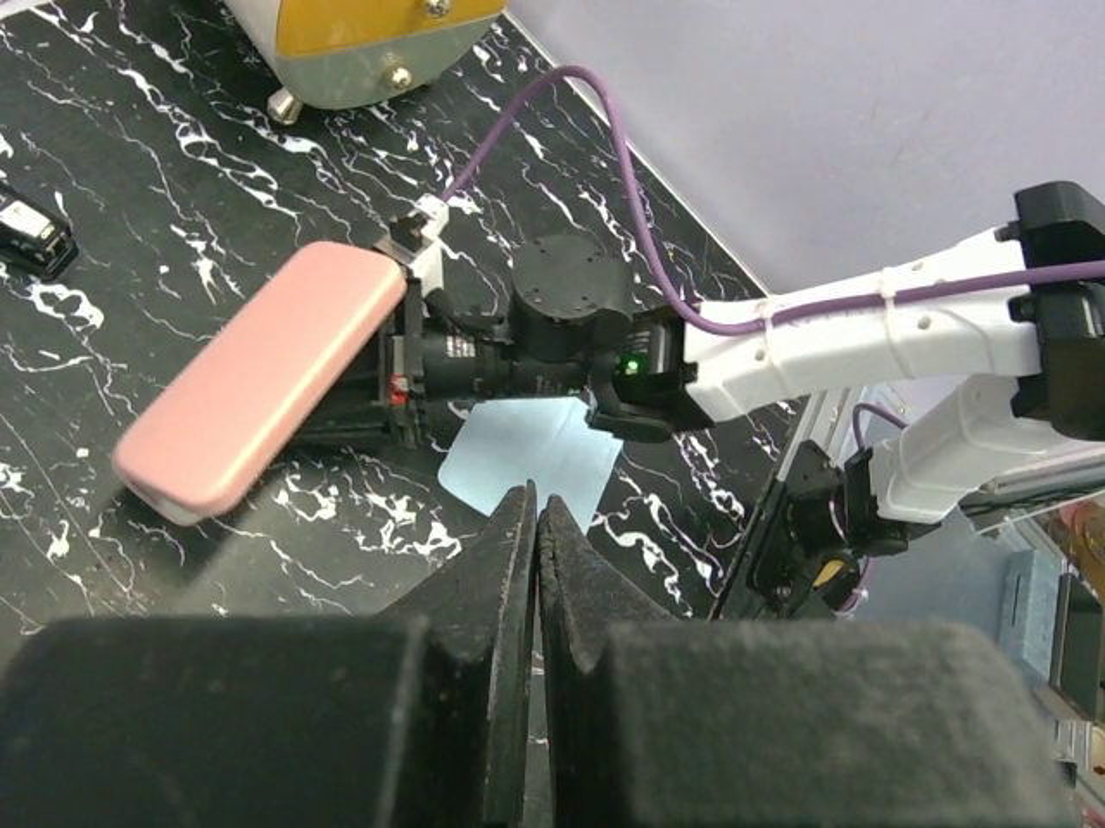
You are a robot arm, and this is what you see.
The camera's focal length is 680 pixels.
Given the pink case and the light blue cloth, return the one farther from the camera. The light blue cloth
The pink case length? 16.5 cm
